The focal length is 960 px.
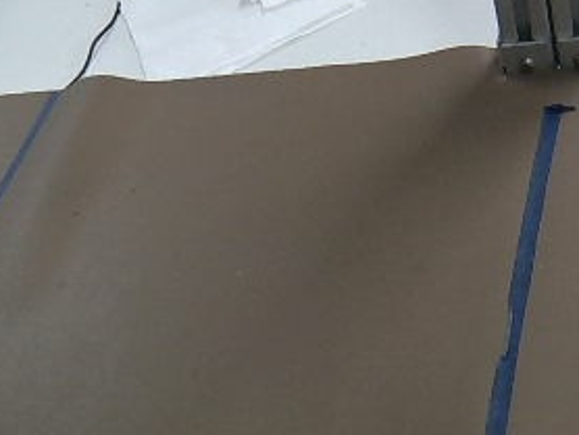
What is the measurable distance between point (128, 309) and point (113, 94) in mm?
229

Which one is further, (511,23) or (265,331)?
(511,23)

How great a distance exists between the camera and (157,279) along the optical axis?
23.67 inches

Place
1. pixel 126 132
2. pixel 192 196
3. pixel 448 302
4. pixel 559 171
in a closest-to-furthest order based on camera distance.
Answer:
pixel 448 302 → pixel 559 171 → pixel 192 196 → pixel 126 132

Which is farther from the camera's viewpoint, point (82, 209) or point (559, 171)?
point (82, 209)

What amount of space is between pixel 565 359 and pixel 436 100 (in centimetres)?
21.8

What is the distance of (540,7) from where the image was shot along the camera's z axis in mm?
577

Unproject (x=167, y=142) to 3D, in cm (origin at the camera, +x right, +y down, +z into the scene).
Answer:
(-8.7, -5.3, 69.5)

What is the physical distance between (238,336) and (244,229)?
84 mm

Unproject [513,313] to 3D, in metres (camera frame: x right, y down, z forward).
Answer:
(0.115, 0.050, 0.498)

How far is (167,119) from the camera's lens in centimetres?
71.3

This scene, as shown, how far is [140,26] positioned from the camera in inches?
39.99

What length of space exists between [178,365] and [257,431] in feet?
0.24

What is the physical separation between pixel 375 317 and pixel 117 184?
24.2 centimetres

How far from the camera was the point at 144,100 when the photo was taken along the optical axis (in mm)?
739

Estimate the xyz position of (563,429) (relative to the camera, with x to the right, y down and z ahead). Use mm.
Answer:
(127, 99, 445)

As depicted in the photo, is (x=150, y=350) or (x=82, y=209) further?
(x=82, y=209)

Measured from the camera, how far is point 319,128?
2.133ft

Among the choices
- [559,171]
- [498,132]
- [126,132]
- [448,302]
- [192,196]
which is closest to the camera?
[448,302]

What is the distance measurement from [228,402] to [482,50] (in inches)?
11.36

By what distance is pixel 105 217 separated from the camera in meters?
0.66

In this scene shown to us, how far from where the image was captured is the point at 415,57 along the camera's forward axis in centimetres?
66.3

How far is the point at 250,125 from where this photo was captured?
67.6 centimetres
